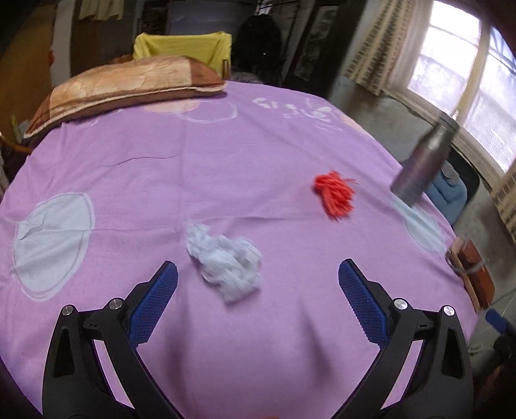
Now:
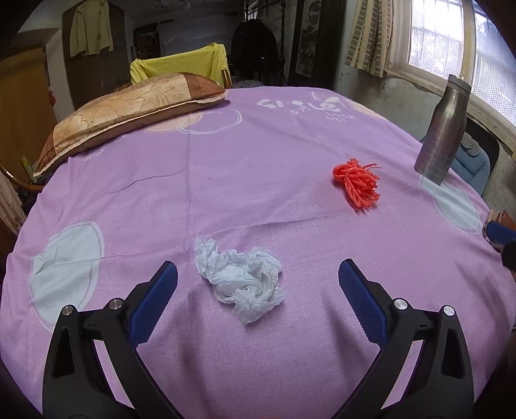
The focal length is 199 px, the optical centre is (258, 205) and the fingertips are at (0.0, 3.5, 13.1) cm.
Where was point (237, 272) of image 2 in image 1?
[225, 256]
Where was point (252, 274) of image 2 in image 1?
[236, 259]
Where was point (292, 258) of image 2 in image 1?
[270, 251]
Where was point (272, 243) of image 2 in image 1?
[253, 235]
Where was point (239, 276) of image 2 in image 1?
[227, 259]
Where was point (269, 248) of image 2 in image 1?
[251, 238]
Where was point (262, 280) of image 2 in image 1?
[244, 266]
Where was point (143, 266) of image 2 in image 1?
[135, 241]
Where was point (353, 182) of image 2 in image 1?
[331, 192]
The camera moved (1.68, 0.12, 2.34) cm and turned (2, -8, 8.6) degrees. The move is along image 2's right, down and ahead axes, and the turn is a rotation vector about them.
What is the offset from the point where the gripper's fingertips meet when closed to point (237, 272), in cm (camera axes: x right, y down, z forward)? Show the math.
Match in image 1: (225, 256)
Lens distortion: small
Corrected for the turn = (225, 256) rotated by (-2, 8, -8.6) degrees = (261, 265)
Disparity in x = 261 − 237 = 24 px
Pixels from centre = 261 − 258 = 3 px
Depth = (focal length × move right − pixels from centre × move ahead) ÷ disparity = (199 × 1.68 − 3 × 2.34) ÷ 24 = (334.32 − 7.02) ÷ 24 = 327.3 ÷ 24 = 13.6 cm
Right of the camera ≈ -1.5 cm
Down from the camera ≈ 4.8 cm
From the fingertips = (right, down, depth) − fingertips = (-1.5, 4.8, 13.6) − (0.0, 3.5, 13.1) = (-1.5, 1.3, 0.5) cm
Between the fingers? maybe
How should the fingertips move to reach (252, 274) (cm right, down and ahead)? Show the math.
Match in image 1: (236, 259)
Lens distortion: small
Corrected for the turn = (236, 259) rotated by (-2, 8, -8.6) degrees = (273, 267)
Disparity in x = 273 − 252 = 21 px
Pixels from centre = 273 − 258 = 15 px
Depth = (focal length × move right − pixels from centre × move ahead) ÷ disparity = (199 × 1.68 − 15 × 2.34) ÷ 21 = (334.32 − 35.1) ÷ 21 = 299.22 ÷ 21 = 14.2 cm
Right of the camera ≈ -0.5 cm
Down from the camera ≈ 5.1 cm
From the fingertips = (right, down, depth) − fingertips = (-0.5, 5.1, 14.2) − (0.0, 3.5, 13.1) = (-0.5, 1.6, 1.1) cm
Between the fingers? no
